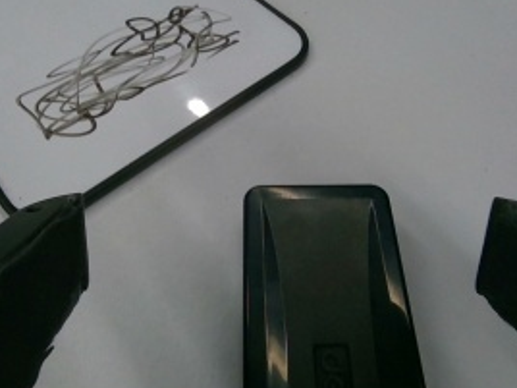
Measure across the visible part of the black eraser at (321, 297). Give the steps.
Physical span ≈ 4.9 cm
Opposite edges: (244, 297), (408, 297)
Apparent span = 408 - 244 = 164 px
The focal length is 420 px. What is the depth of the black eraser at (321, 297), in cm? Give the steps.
Depth = focal length · physical span / apparent span = 420 · 4.9 / 164 = 12.5 cm
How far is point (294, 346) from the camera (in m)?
0.118
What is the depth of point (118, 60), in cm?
20.7
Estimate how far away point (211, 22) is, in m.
0.219
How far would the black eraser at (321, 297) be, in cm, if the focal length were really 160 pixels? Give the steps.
Depth = focal length · physical span / apparent span = 160 · 4.9 / 164 = 4.8 cm
